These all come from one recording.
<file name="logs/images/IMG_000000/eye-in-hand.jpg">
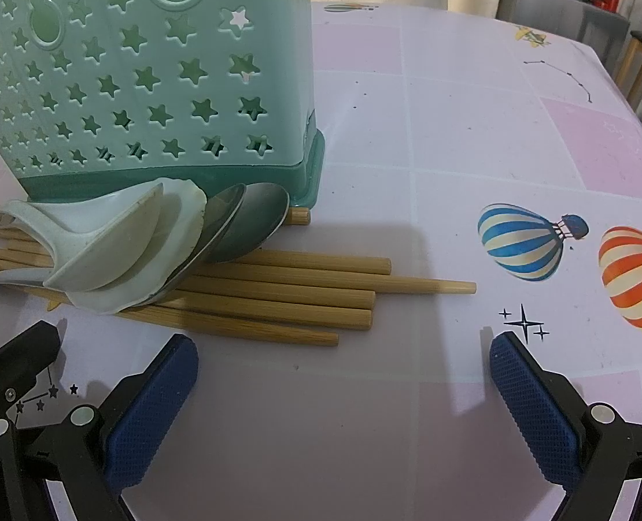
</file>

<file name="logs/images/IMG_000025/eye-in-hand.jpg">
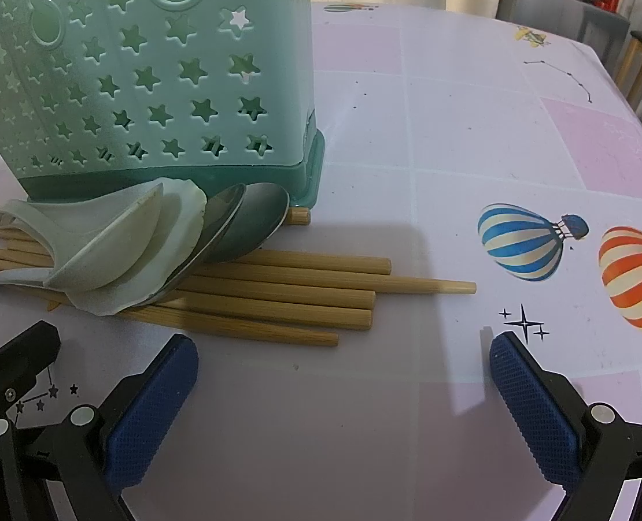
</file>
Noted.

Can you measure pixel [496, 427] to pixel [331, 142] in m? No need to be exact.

Roughly 0.16m

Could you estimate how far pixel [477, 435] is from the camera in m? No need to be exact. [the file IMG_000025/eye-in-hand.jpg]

Roughly 0.11m

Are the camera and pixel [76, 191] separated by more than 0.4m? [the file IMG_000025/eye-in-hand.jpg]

No

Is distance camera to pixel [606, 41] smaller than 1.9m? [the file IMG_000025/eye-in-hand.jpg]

Yes

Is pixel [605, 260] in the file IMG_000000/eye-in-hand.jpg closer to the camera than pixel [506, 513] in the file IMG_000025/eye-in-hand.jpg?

No

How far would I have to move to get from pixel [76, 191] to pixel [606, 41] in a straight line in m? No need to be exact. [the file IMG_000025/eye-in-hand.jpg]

Roughly 1.64m

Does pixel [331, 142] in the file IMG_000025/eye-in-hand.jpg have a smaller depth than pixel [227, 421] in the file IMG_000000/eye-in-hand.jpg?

No

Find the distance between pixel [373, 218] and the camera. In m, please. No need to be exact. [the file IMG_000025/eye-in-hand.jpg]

Roughly 0.16m

